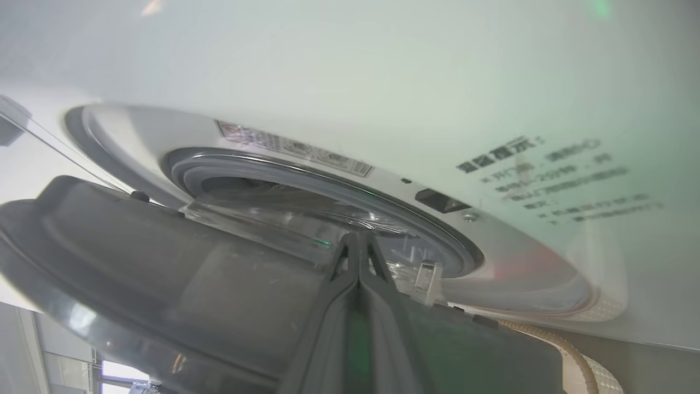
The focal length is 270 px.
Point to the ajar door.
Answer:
(164, 273)

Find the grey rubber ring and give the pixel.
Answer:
(306, 172)

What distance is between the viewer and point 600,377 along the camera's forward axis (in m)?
0.288
